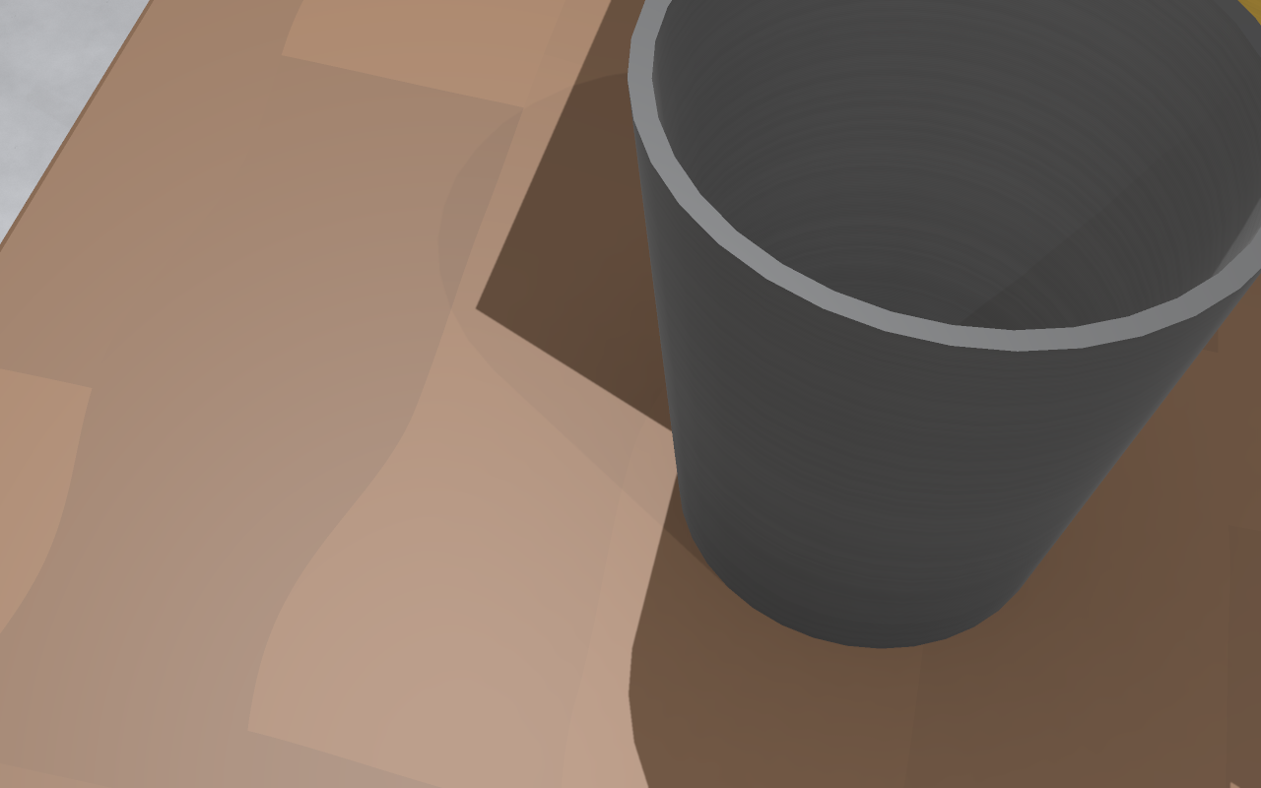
**Pixel (230, 602) is how far from the camera?**
10.9 inches

**What distance separates the cup at (943, 218) from the camera?**
11.4 inches

**What distance separates pixel (898, 163) from the camera?**
11.2 inches

**Give me the range from the camera to pixel (666, 453).**
11.8 inches

**Given 32 inches, is pixel (348, 174) nearer the camera than that?**
yes

**How much distance separates the camera from pixel (1109, 228)?**
10.6 inches

**I need the actual distance from the cup at (943, 218) to pixel (898, 163), not the on-screen one.**
0.5 inches

